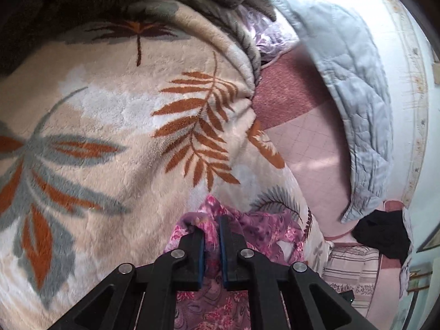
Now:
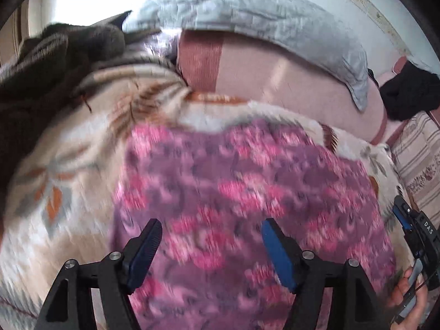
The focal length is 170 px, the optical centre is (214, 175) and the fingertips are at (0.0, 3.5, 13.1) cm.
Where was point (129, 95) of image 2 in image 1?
[202, 82]
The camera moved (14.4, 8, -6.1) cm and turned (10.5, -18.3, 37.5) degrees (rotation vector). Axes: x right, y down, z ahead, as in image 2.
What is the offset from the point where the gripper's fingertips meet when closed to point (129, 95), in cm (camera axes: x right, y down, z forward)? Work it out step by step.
Match in image 1: (202, 82)
Lens distortion: too large to triangulate
Depth by eye ≈ 25.3 cm
Right of the camera ≈ -15.3 cm
Down from the camera ≈ -14.4 cm
From the fingertips = (right, down, depth) - fingertips = (-15.3, -14.4, 25.3) - (0.0, 3.5, 13.1) = (-15.3, -17.9, 12.2) cm
Between the fingers? no
